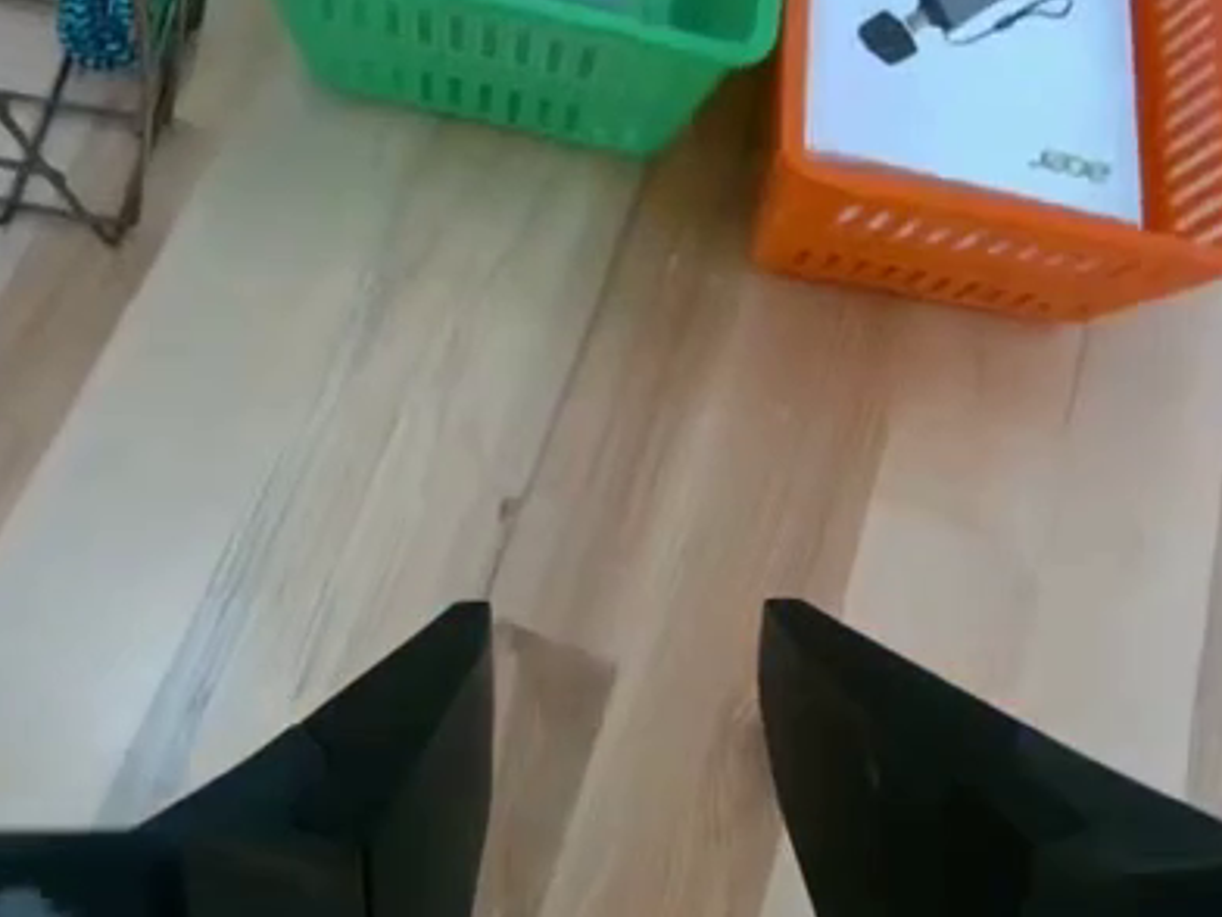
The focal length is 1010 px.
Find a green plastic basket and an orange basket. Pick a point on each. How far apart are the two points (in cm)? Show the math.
Green plastic basket: at (447, 42), depth ≈ 22.0 cm
Orange basket: at (868, 226), depth ≈ 22.1 cm
Offset across the image ≈ 10.1 cm
Depth offset = 22.1 − 22.0 = 0.1 cm
Straight-line distance = √(offset across the image² + depth offset²) = √(10.1² + 0.1²) = 10.1 cm
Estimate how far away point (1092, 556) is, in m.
0.250
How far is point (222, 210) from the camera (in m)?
0.243
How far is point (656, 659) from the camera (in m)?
0.226
